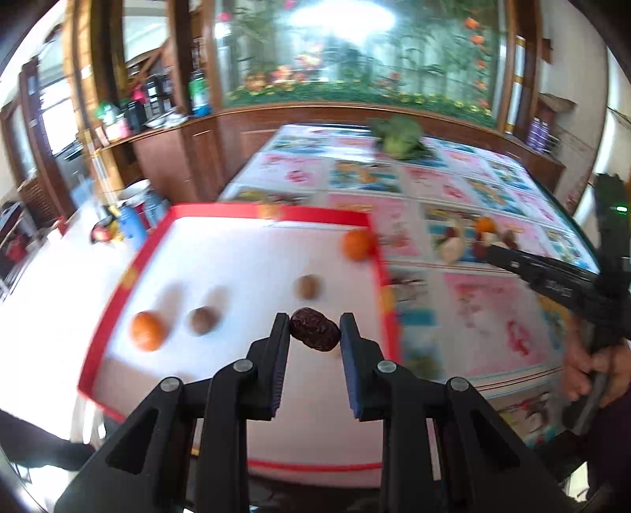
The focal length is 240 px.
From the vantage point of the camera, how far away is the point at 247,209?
0.292 metres

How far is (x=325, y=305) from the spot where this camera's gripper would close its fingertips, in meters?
0.092

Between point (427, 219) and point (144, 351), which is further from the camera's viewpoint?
point (427, 219)

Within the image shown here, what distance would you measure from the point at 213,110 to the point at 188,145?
0.867ft

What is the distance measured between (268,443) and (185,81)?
5.585ft

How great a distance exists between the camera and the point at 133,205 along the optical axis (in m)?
1.306

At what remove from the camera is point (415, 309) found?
222 mm

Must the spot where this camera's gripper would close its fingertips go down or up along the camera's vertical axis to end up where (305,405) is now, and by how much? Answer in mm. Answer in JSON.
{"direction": "down", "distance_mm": 73}

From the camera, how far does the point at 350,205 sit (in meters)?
0.353

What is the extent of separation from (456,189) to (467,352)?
1.112 ft

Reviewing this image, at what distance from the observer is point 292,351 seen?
18.9 centimetres

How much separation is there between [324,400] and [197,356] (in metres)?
0.110

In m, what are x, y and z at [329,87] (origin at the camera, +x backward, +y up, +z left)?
(-1.127, 0.979, -0.092)

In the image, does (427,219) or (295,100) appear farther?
(295,100)

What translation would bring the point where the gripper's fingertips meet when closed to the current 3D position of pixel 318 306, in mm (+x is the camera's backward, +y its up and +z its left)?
(-91, -8, -5)

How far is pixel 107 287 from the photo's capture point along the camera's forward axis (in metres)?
1.189

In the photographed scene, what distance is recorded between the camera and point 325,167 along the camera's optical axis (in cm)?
44.9

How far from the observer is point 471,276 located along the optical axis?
0.249 m

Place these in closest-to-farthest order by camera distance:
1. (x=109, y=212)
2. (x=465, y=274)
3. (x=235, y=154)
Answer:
(x=465, y=274) → (x=235, y=154) → (x=109, y=212)

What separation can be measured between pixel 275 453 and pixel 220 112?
5.115 feet

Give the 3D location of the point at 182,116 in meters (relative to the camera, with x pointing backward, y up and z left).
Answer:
(-1.105, 0.853, 0.776)

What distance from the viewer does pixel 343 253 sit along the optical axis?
0.893 feet

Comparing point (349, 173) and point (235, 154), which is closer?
point (349, 173)

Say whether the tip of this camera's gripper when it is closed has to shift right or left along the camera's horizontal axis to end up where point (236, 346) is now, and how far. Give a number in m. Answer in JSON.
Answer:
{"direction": "left", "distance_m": 0.064}

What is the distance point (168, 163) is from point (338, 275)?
152.8 centimetres

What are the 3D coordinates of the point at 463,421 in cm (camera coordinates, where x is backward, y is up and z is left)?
(-4.5, -4.3, -4.0)

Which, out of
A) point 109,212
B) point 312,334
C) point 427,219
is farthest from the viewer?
point 109,212
